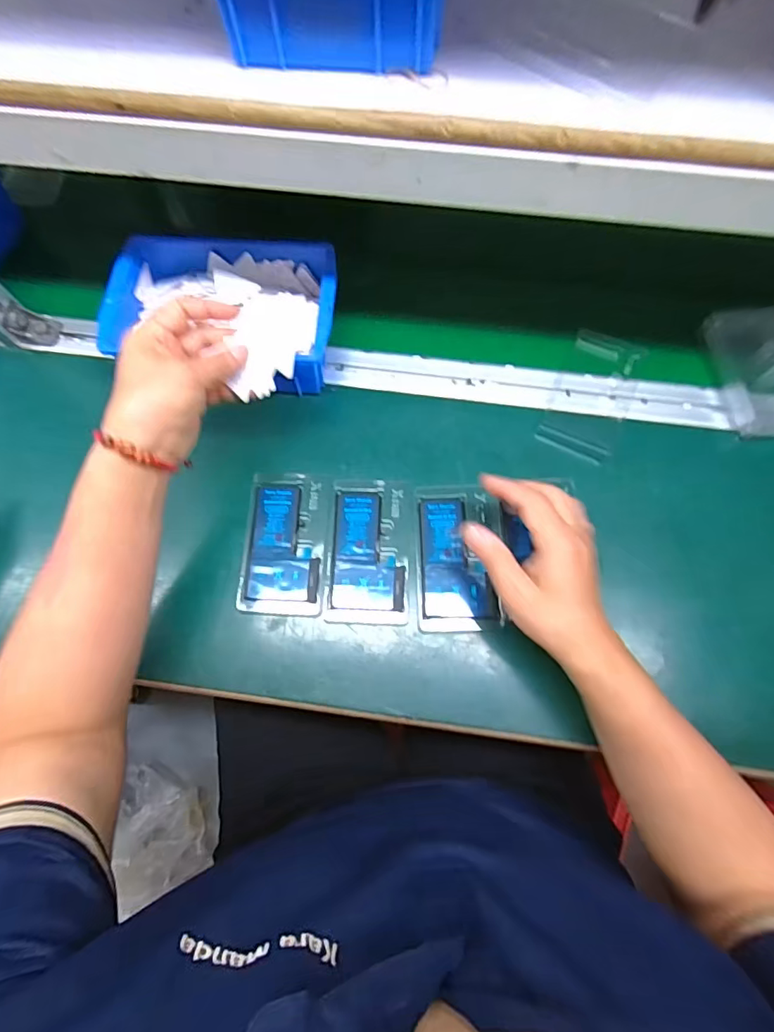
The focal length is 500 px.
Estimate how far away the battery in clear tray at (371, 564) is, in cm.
44.0
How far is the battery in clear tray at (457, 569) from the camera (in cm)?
43.9
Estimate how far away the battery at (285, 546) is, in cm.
44.4
